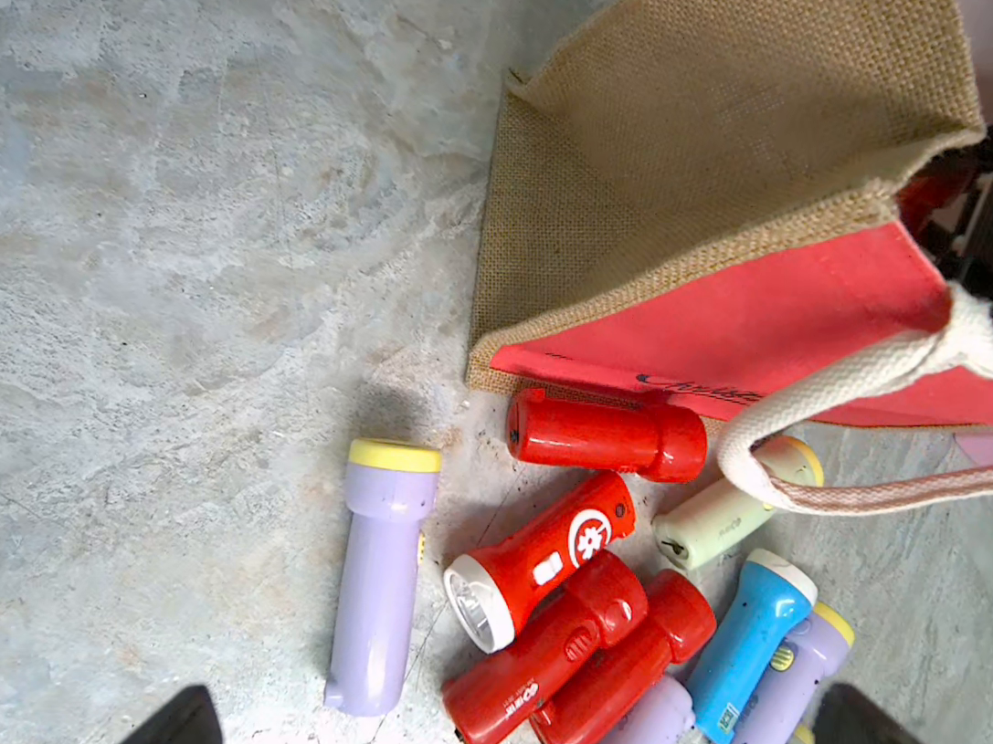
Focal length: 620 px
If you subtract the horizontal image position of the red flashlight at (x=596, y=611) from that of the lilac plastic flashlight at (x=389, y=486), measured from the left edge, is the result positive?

no

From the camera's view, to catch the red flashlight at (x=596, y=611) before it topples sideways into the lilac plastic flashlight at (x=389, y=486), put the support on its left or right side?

left

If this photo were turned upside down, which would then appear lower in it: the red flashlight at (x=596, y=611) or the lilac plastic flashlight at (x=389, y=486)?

the lilac plastic flashlight

